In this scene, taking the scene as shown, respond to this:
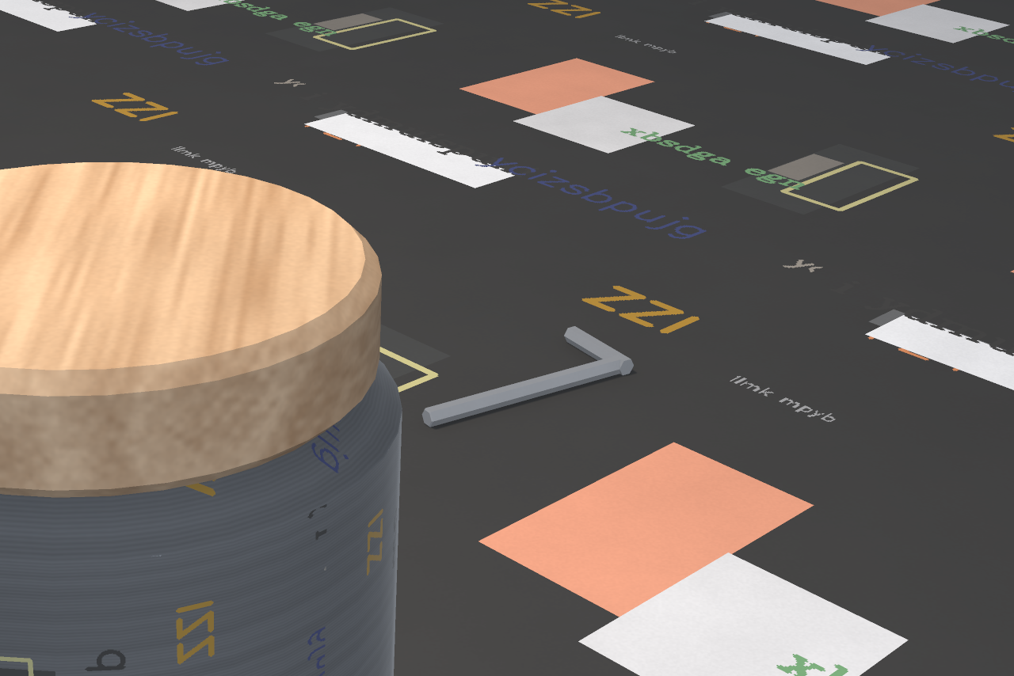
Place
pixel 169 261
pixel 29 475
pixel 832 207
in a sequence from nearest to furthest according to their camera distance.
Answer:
pixel 29 475
pixel 169 261
pixel 832 207

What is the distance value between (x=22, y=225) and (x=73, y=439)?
4.4 centimetres

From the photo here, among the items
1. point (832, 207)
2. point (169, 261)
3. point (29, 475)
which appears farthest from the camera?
point (832, 207)

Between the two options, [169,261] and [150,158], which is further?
[150,158]

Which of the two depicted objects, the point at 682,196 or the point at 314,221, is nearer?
the point at 314,221

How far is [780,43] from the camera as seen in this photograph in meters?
0.736

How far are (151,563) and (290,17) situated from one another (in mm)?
563

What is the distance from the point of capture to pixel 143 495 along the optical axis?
0.638 feet

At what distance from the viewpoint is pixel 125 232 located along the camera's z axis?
0.221 metres

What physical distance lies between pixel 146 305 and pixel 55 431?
0.021 metres

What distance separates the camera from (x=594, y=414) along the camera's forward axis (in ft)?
1.404

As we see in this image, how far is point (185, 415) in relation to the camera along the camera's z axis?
0.191 m

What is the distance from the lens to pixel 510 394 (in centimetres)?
42.8

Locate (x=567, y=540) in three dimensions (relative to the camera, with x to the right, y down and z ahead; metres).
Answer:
(0.012, 0.042, 0.375)

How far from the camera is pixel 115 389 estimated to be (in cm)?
18.7

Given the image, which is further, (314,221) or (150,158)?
(150,158)

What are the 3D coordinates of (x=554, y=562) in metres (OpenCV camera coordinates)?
(0.009, 0.045, 0.367)

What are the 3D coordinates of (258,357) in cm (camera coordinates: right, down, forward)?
(-2.6, 0.2, 19.4)

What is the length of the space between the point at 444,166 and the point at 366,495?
1.232 ft

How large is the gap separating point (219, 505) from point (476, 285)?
30.0 centimetres

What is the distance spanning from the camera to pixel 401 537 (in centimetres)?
37.3

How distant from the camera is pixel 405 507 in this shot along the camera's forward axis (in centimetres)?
38.4
